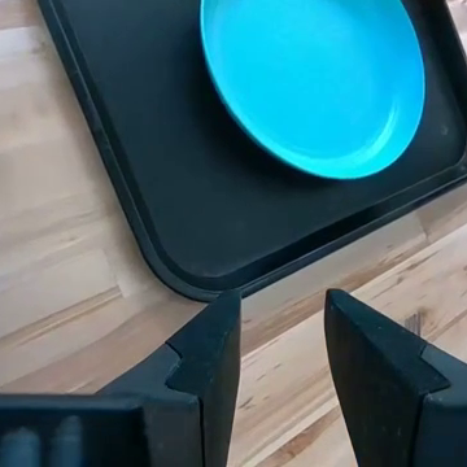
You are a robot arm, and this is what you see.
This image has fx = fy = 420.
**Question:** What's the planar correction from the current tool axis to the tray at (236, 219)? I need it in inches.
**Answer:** 0.9 left / 2.3 down

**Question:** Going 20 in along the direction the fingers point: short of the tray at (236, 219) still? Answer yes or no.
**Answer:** No.

